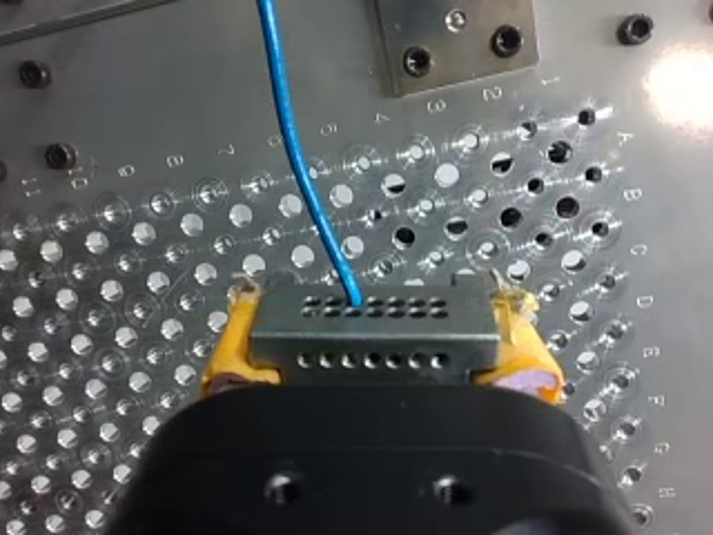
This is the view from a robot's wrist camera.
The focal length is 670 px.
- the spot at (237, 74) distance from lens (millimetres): 252
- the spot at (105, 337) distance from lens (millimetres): 285
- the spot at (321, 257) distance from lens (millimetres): 265
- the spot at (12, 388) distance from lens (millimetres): 296
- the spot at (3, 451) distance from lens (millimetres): 304
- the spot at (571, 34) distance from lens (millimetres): 246
